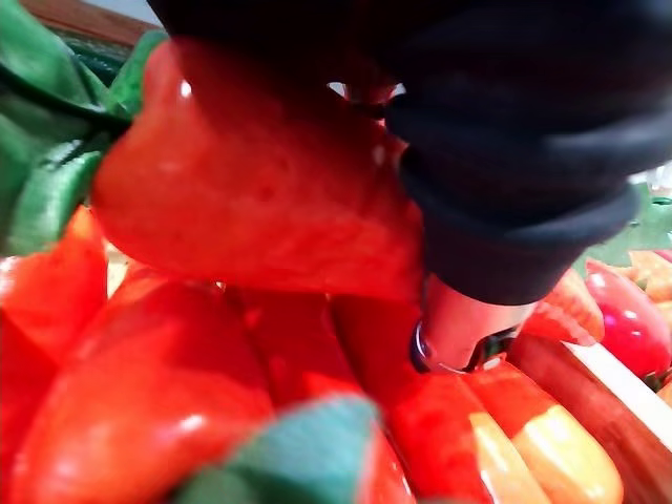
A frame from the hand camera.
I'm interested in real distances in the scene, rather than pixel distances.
Distance (the point at <93, 324>, the point at <72, 413>) = 28 millimeters
depth at the point at <93, 324> = 79 millimeters
the point at <319, 105> distance from viewpoint = 62 millimeters
sensor-to-point at <248, 392> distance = 67 millimeters
more distant of the point at <168, 267> / the point at <11, 70> = the point at <168, 267>
depth reading for the point at <72, 413> = 57 millimeters
the point at <339, 121> distance from viewpoint = 64 millimeters
direct distance the point at <248, 392>–the point at <168, 267> = 31 millimeters
